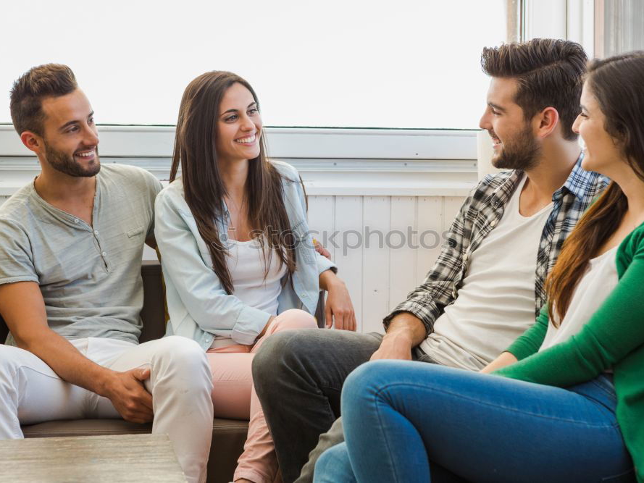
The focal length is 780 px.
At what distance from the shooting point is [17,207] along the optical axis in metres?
2.09

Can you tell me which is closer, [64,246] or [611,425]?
[611,425]

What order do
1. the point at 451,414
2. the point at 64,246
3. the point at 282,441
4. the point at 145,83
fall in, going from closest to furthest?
1. the point at 451,414
2. the point at 282,441
3. the point at 64,246
4. the point at 145,83

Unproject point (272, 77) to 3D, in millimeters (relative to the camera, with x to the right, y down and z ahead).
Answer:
(-181, -594, 2843)

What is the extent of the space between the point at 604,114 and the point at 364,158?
1578mm

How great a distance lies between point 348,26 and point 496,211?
130 centimetres

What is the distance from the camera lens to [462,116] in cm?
296

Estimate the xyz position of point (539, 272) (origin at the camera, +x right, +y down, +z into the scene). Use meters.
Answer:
(0.45, 0.06, 1.62)

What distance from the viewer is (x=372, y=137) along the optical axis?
9.34ft

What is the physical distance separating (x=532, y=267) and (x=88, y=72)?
180cm

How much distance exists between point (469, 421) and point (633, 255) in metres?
0.37

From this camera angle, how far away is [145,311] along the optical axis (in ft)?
7.63

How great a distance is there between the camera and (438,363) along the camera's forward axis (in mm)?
1762

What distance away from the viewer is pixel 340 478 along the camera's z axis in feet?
4.31

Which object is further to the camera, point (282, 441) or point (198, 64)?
point (198, 64)

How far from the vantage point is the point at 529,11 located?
2.86 m

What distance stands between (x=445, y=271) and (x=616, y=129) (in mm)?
688

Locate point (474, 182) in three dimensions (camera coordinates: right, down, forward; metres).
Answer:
(0.57, -0.22, 2.90)

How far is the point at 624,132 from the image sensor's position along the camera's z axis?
1295 millimetres

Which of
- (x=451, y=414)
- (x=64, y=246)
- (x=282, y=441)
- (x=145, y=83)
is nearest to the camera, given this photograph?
(x=451, y=414)

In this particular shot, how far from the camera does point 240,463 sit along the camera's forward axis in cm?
179

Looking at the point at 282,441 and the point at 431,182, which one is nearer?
the point at 282,441

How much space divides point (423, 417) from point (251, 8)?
2.01 meters
